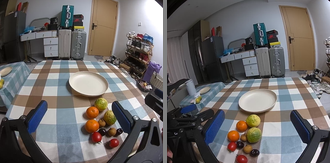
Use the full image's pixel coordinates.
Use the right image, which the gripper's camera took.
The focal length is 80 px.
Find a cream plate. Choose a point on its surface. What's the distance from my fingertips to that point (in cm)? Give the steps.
Where the fingertips would meet: at (258, 110), depth ~ 12.9 cm
Cream plate: at (257, 101), depth ~ 41.9 cm
Ahead = object depth - fingertip depth = 41.9 - 12.9 = 29.0 cm
Right of the fingertips ~ 0.1 cm
Down from the fingertips ~ 2.8 cm
Total distance = sqrt(ahead**2 + right**2 + down**2) = sqrt(29.0**2 + 0.1**2 + 2.8**2) = 29.1 cm
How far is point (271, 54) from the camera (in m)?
1.655
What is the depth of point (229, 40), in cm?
202.0
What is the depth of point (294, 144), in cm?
18.1
